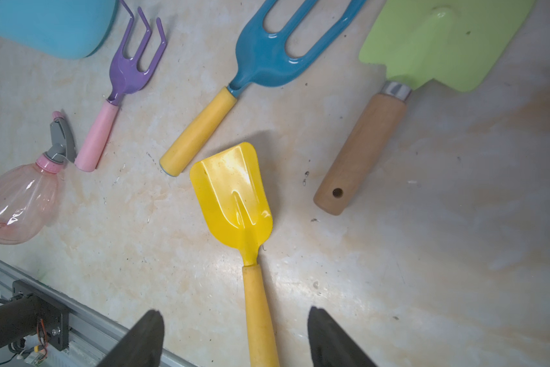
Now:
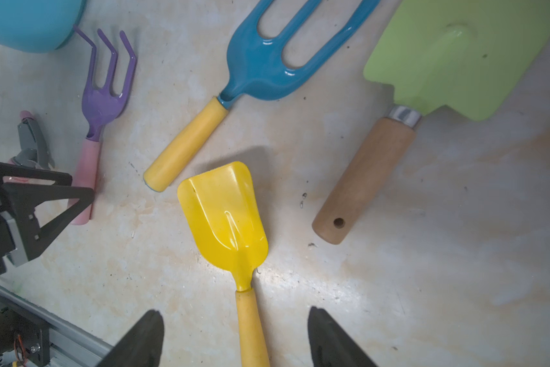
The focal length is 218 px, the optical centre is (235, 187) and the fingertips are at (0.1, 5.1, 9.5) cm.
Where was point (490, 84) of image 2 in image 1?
[474, 57]
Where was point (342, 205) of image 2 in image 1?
[340, 176]
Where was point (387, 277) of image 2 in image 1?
[387, 248]
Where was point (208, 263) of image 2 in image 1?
[217, 242]
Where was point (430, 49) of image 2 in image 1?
[417, 30]
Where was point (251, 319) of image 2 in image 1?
[257, 292]
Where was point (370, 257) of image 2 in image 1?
[369, 229]
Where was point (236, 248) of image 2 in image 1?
[243, 226]
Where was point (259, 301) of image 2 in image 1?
[265, 277]
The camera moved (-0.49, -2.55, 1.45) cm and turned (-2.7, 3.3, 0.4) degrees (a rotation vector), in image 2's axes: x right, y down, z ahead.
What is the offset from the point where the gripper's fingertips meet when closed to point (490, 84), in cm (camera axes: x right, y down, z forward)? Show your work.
Match in image 1: (474, 57)
Lens distortion: small
Without the rotation = (474, 57) rotated by (2.7, -3.3, -0.4) degrees = (453, 49)
Shift in x = 453 − 490 = -37 px
Pixels from centre = 453 − 235 = 218 px
Depth = (focal length × move right − pixels from centre × move ahead) / shift = (218 × (-0.49) − 218 × 1.45) / (-37) = (-106.82 − 316.1) / (-37) = -422.92 / (-37) = 11.4 cm
Right of the camera ≈ 13.4 cm
Down from the camera ≈ -5.1 cm
From the fingertips = (right, down, depth) − fingertips = (13.4, -5.1, 11.4) − (0.1, 5.1, 9.5) = (13.3, -10.2, 1.9) cm
Would closing now pinch that exact spot? no
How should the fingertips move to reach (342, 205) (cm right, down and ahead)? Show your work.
Match in image 1: (340, 176)
Lens distortion: small
Without the rotation = (340, 176) rotated by (2.7, -3.3, -0.4) degrees = (325, 165)
Shift in y = 165 − 205 = -40 px
Pixels from centre = 165 − 187 = -22 px
Depth = (focal length × move down − pixels from centre × move ahead) / shift = (218 × (-2.55) − (-22) × 1.45) / (-40) = (-555.9 − (-31.9)) / (-40) = -524 / (-40) = 13.1 cm
Right of the camera = (x − centre x) × depth / focal length = (342 − 235) × 13.1 / 218 = 6.4 cm
Down from the camera = (y − centre y) × depth / focal length = (205 − 187) × 13.1 / 218 = 1.1 cm
From the fingertips = (right, down, depth) − fingertips = (6.4, 1.1, 13.1) − (0.1, 5.1, 9.5) = (6.3, -4.0, 3.6) cm
Would closing now pinch that exact spot? no
